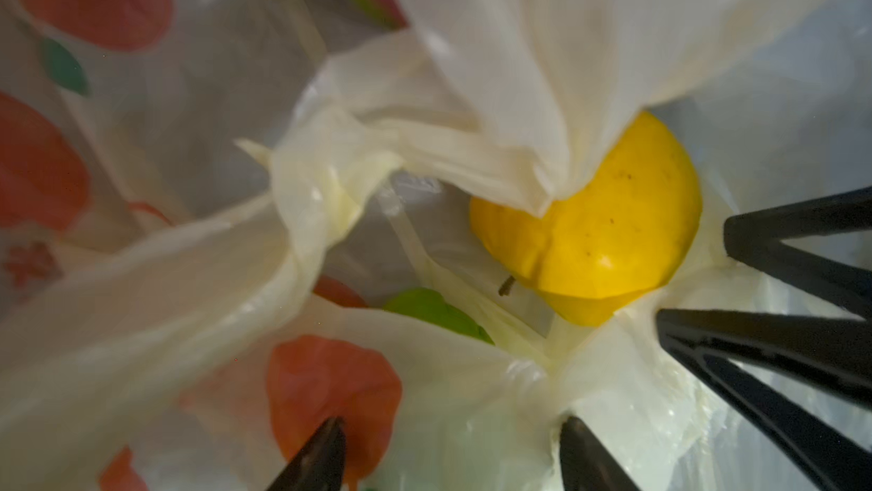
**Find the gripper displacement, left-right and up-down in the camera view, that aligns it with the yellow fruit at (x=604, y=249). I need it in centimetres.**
right 4.8, up 3.3

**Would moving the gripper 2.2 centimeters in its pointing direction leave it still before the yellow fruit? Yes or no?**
Yes

